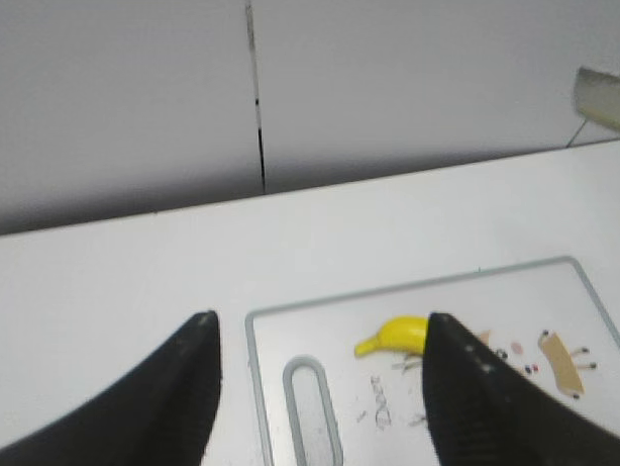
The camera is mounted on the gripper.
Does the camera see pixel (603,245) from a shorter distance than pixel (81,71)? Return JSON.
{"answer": false}

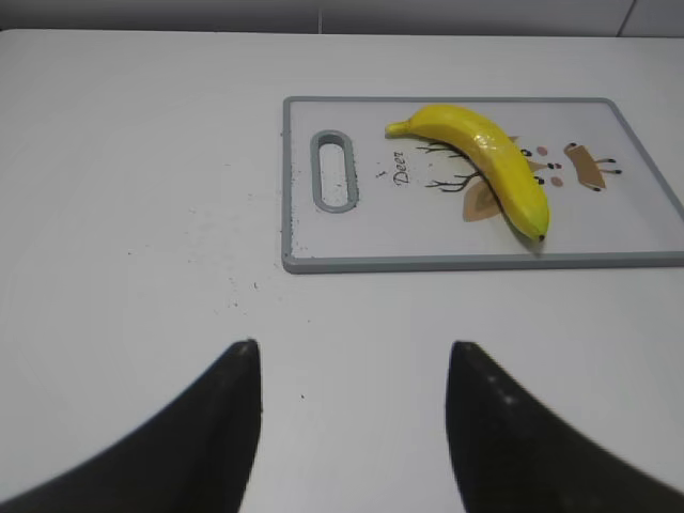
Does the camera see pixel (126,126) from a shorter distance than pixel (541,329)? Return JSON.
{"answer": false}

